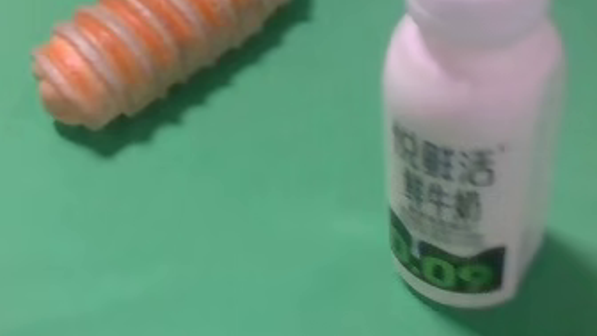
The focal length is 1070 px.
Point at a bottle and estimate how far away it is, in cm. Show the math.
Location: (477, 57)
Opposite edges: (384, 110), (560, 110)
Apparent span = 560 - 384 = 176 px
Real span: about 5.4 cm
Depth = focal length * real span / apparent span = 1070 * 5.4 / 176 = 32.8 cm
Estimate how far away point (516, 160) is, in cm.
33.6
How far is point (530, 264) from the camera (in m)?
0.41
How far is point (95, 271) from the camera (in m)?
0.44
